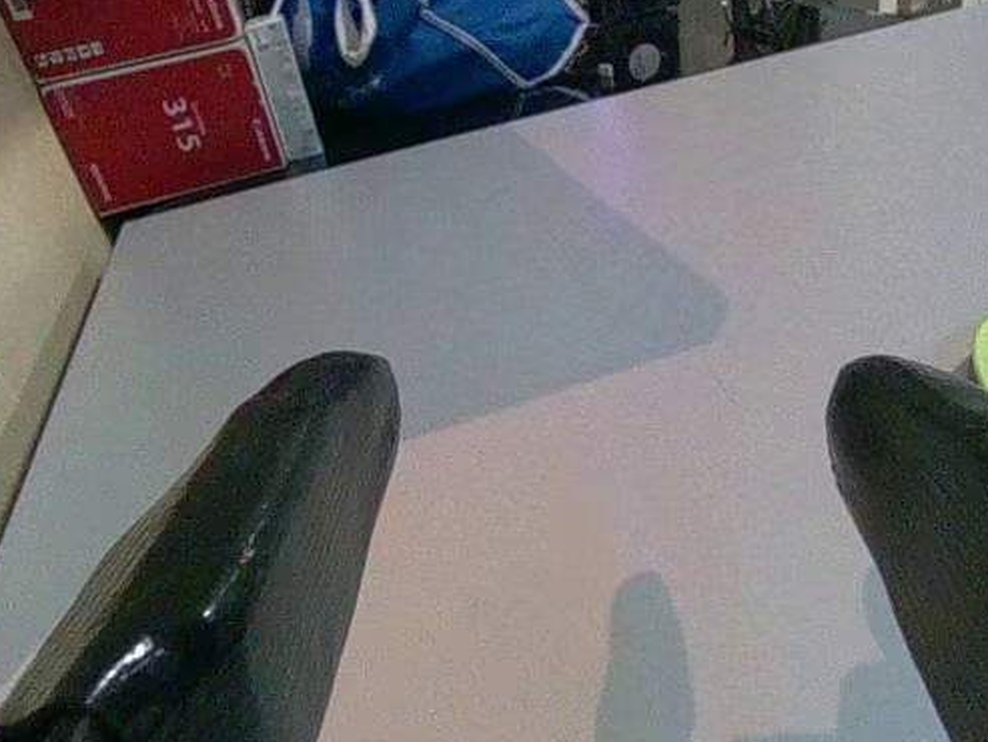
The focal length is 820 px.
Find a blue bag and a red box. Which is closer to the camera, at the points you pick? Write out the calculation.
Blue bag: pixel (417, 13), depth ~ 72.2 cm
Red box: pixel (173, 127), depth ~ 63.8 cm
Comparison: 63.8 < 72.2
Closer: red box
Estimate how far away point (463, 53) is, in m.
0.748
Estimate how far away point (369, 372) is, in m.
0.094
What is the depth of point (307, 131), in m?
0.693
